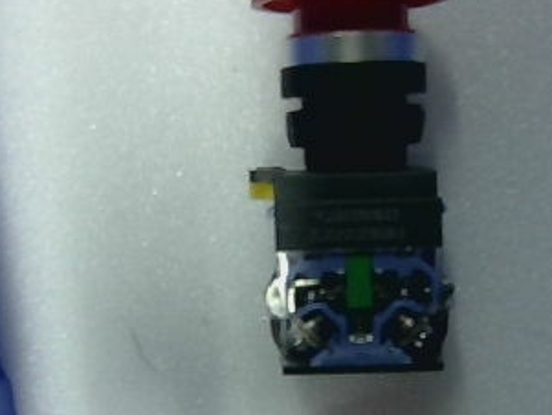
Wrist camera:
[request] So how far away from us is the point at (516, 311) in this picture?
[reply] 19.1 cm.
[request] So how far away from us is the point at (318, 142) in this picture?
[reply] 16.7 cm.
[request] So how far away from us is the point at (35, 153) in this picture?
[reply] 19.9 cm.
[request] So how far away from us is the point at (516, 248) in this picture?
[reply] 19.1 cm.
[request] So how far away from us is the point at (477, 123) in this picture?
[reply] 19.2 cm.
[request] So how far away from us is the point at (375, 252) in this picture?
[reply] 16.4 cm.
